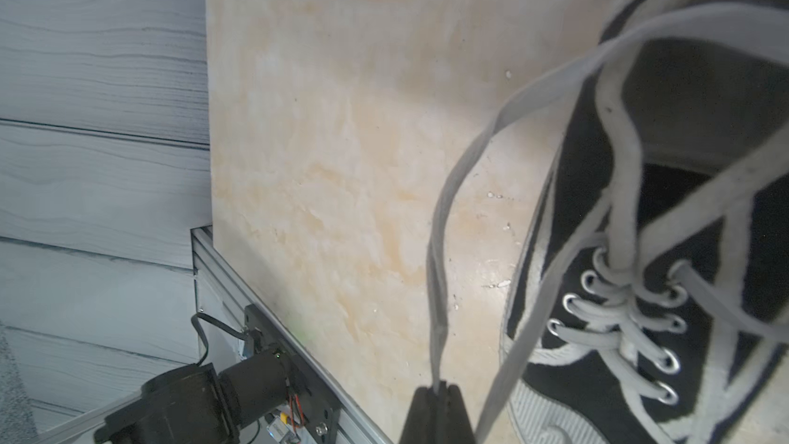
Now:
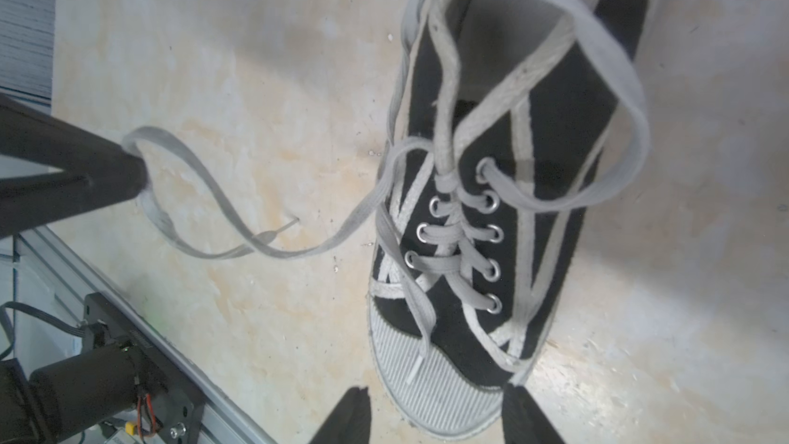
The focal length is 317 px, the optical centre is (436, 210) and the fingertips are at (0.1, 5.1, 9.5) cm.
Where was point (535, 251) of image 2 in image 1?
[735, 354]
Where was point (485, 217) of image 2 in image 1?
[665, 310]
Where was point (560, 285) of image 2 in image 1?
[762, 385]
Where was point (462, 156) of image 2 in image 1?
[652, 262]
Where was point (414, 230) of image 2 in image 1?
[560, 304]
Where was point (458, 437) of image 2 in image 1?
out of view
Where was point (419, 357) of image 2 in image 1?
[563, 422]
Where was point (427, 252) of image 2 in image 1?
[575, 323]
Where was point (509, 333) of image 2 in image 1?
[688, 429]
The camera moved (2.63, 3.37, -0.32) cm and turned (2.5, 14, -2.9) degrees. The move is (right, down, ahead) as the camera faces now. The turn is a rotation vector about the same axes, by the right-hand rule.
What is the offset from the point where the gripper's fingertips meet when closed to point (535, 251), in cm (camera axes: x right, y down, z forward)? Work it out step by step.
Match in image 1: (735, 354)
Lens distortion: small
Corrected for the turn = (735, 354) rotated by (-2.5, -14, 2.9) degrees = (612, 356)
Parallax in y = 356 - 251 = 105 px
Pixels from centre = 356 - 210 = 146 px
Depth = (focal length * move down - pixels from centre * move ahead) / parallax = (317 * 3.37 - 146 * (-0.32)) / 105 = (1068.29 - (-46.72)) / 105 = 1115.01 / 105 = 10.6 cm
Right of the camera = (x - centre x) * depth / focal length = (535 - 436) * 10.6 / 317 = 3.3 cm
Down from the camera = (y - centre y) * depth / focal length = (251 - 210) * 10.6 / 317 = 1.4 cm
Offset = (right, down, depth) - fingertips = (3.3, 1.4, 10.6) - (0.1, 5.1, 9.5) = (3.2, -3.7, 1.1) cm
Between the fingers? no
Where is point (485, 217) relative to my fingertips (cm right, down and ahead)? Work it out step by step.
Match in image 1: (665, 310)
Lens distortion: small
Corrected for the turn = (665, 310) rotated by (-2.5, -14, 2.9) degrees = (561, 320)
Parallax in y = 320 - 217 = 103 px
Pixels from centre = 320 - 210 = 110 px
Depth = (focal length * move down - pixels from centre * move ahead) / parallax = (317 * 3.37 - 110 * (-0.32)) / 103 = (1068.29 - (-35.2)) / 103 = 1103.49 / 103 = 10.7 cm
Right of the camera = (x - centre x) * depth / focal length = (485 - 436) * 10.7 / 317 = 1.7 cm
Down from the camera = (y - centre y) * depth / focal length = (217 - 210) * 10.7 / 317 = 0.2 cm
Offset = (right, down, depth) - fingertips = (1.7, 0.2, 10.7) - (0.1, 5.1, 9.5) = (1.6, -4.9, 1.2) cm
Between the fingers? no
